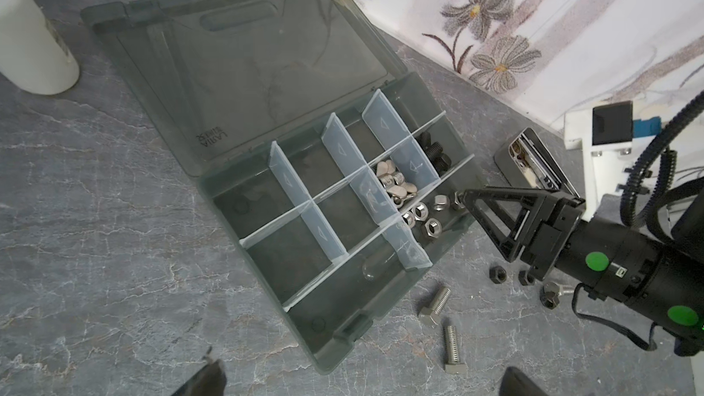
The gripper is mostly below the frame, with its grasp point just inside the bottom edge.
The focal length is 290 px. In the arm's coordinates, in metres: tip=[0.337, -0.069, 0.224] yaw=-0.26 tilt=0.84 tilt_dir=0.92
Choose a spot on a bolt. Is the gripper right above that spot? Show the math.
Bolt: at (456, 368)
Where the gripper would land: (272, 331)
Error right in the image ≈ 0.207 m
Error up in the image ≈ -0.043 m
Image right, in the arm's axes = (cos(yaw), sin(yaw)) = (cos(-0.26), sin(-0.26)) = (0.966, -0.257)
Image up, in the arm's axes = (-sin(yaw), cos(yaw)) = (0.257, 0.966)
Move = error right × image right + error up × image up = 0.207 × (0.966, -0.257) + (-0.043) × (0.257, 0.966) = (0.189, -0.095) m
Target = tip + move = (0.337, -0.069) + (0.189, -0.095) = (0.526, -0.164) m
Length of the move = √(0.189² + (-0.095)²) = 0.212 m
Lined up (within 0.02 m)? 0.212 ≥ 0.02, so no
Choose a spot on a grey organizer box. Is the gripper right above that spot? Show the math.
Grey organizer box: at (280, 96)
Where the gripper would land: (272, 331)
Error right in the image ≈ -0.012 m (measured in the arm's xy plane; from this camera angle, the point appears right of the landing spot)
Error up in the image ≈ 0.249 m
Image right, in the arm's axes = (cos(yaw), sin(yaw)) = (cos(-0.26), sin(-0.26)) = (0.966, -0.257)
Image up, in the arm's axes = (-sin(yaw), cos(yaw)) = (0.257, 0.966)
Move = error right × image right + error up × image up = -0.012 × (0.966, -0.257) + 0.249 × (0.257, 0.966) = (0.052, 0.244) m
Target = tip + move = (0.337, -0.069) + (0.052, 0.244) = (0.389, 0.175) m
Length of the move = √(0.052² + 0.244²) = 0.249 m
Lined up (within 0.02 m)? 0.249 ≥ 0.02, so no
